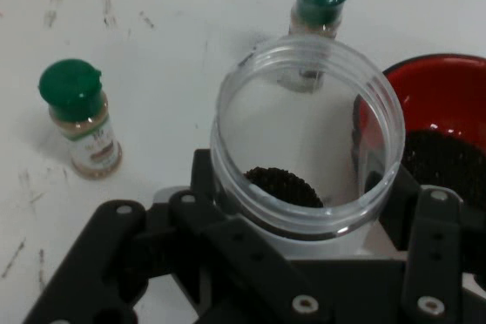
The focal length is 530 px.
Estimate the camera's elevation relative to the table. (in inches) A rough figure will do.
14 inches

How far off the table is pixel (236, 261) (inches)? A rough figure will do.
10 inches

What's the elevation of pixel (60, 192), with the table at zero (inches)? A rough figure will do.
0 inches

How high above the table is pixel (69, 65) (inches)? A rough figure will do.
4 inches

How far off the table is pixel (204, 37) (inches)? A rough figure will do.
0 inches

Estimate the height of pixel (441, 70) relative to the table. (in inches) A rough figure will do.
2 inches

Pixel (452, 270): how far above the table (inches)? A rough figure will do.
9 inches

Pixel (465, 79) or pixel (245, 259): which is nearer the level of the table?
pixel (465, 79)

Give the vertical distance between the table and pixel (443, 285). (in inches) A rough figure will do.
10 inches

